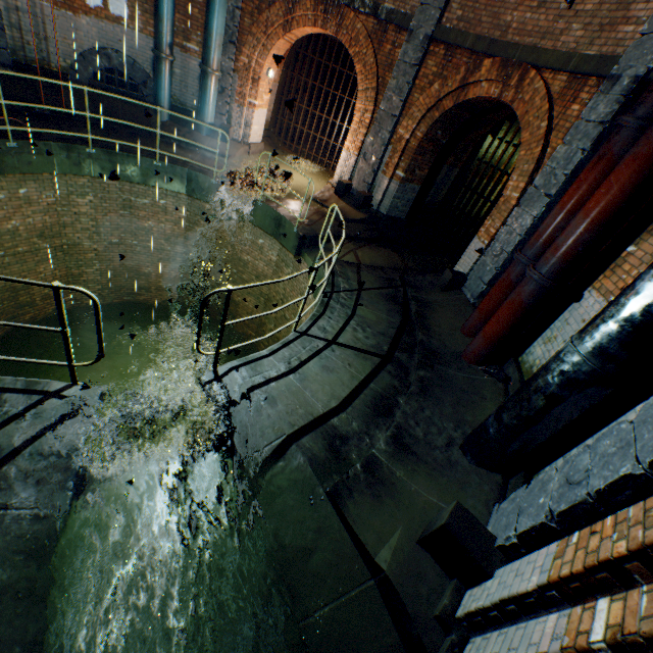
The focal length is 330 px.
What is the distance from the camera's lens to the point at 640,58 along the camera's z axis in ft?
15.8

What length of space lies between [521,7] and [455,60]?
1507mm

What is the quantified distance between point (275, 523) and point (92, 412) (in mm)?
2139

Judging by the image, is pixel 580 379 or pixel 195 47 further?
pixel 195 47

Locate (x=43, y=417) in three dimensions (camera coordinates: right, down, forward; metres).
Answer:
(-2.64, 0.85, 3.05)

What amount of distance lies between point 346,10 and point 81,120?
778cm

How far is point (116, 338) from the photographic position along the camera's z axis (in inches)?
475

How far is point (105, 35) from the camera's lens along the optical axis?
905 centimetres

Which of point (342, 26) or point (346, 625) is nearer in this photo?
point (346, 625)

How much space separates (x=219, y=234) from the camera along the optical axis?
33.2 ft

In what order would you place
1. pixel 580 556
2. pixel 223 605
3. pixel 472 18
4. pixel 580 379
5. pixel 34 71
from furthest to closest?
pixel 34 71, pixel 472 18, pixel 580 379, pixel 223 605, pixel 580 556

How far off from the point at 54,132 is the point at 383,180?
8.23 meters

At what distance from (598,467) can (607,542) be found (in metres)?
0.65

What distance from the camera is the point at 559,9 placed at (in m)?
6.29

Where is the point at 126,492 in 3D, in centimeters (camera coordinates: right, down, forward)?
(-187, 154, 304)

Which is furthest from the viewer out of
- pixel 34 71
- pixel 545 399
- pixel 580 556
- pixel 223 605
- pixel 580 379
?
pixel 34 71

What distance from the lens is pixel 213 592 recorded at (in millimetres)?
2670

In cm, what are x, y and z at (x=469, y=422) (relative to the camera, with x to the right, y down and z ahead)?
(200, 135, 456)

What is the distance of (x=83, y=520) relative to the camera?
9.03 ft

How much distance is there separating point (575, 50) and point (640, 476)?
25.3 feet

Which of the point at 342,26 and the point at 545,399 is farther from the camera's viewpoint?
the point at 342,26

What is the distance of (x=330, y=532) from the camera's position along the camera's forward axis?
3.15m

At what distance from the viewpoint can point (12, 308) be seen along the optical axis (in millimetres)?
8852
